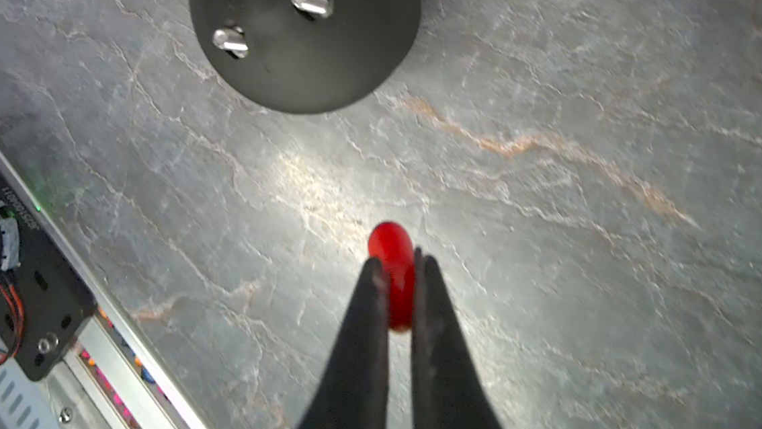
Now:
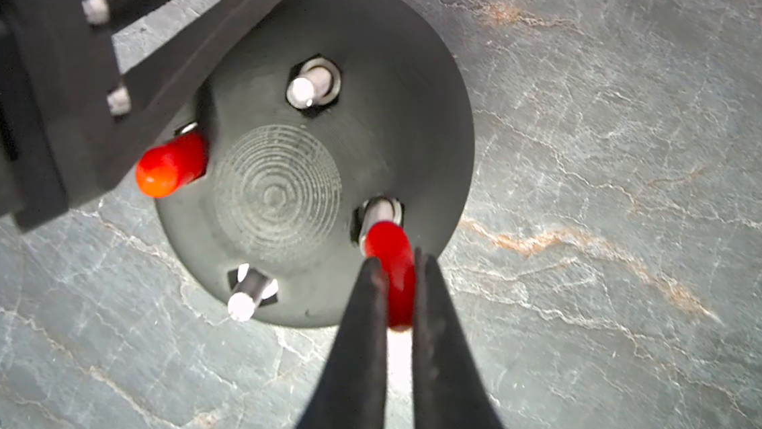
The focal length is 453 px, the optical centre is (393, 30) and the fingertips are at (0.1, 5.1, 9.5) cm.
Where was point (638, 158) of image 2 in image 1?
[605, 70]
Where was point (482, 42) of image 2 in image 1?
out of view
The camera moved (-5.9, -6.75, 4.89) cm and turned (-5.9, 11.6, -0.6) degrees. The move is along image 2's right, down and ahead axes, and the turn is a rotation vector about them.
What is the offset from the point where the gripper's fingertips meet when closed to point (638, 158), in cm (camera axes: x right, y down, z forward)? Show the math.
Same point in image 1: (605, 70)
Lens distortion: small
Corrected for the turn = (605, 70) rotated by (5.9, -11.6, 0.6) degrees = (501, 24)
Shift in x = 501 − 638 = -137 px
Pixels from centre = 501 − 393 = 108 px
Depth = (focal length × move right − pixels from centre × move ahead) / shift = (453 × (-5.9) − 108 × 4.89) / (-137) = (-2672.7 − 528.12) / (-137) = -3200.82 / (-137) = 23.4 cm
Right of the camera ≈ 12.6 cm
Down from the camera ≈ 6.2 cm
Offset = (right, down, depth) − fingertips = (12.6, 6.2, 23.4) − (0.1, 5.1, 9.5) = (12.5, 1.1, 13.9) cm
Between the fingers? no
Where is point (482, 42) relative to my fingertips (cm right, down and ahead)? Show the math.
Same point in image 1: out of view, so can't triangulate
Depth by eye ≈ 23.6 cm
Right of the camera = (x − centre x) × depth / focal length = (482 − 393) × 23.6 / 453 = 4.6 cm
Down from the camera = (y − centre y) × depth / focal length = (42 − 30) × 23.6 / 453 = 0.6 cm
Offset = (right, down, depth) − fingertips = (4.6, 0.6, 23.6) − (0.1, 5.1, 9.5) = (4.5, -4.5, 14.1) cm
Between the fingers? no
